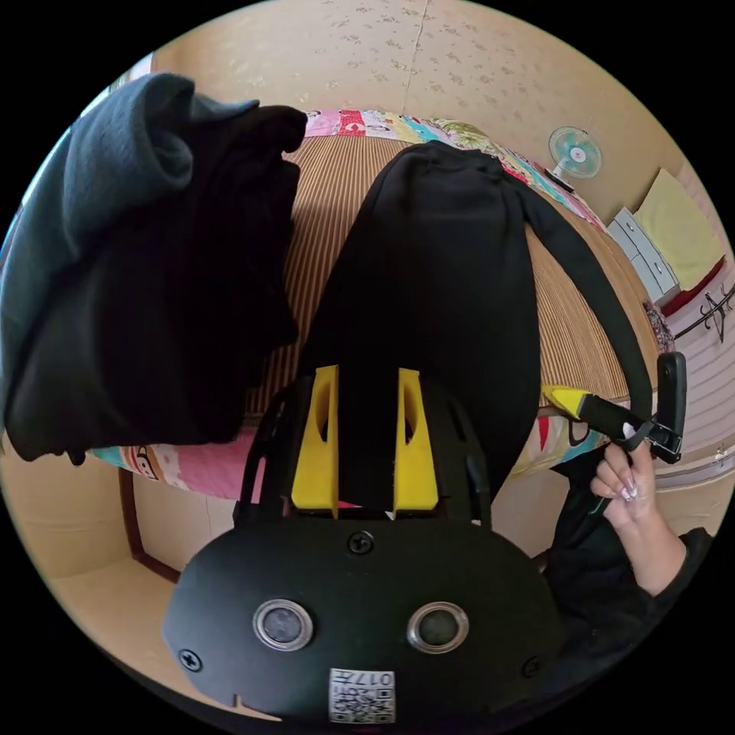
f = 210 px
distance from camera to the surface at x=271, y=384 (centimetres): 13.6
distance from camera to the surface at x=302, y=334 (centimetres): 14.7
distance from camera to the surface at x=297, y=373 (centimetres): 13.9
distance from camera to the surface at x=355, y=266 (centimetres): 17.2
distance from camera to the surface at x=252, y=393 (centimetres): 13.1
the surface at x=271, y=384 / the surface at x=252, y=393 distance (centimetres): 1.5
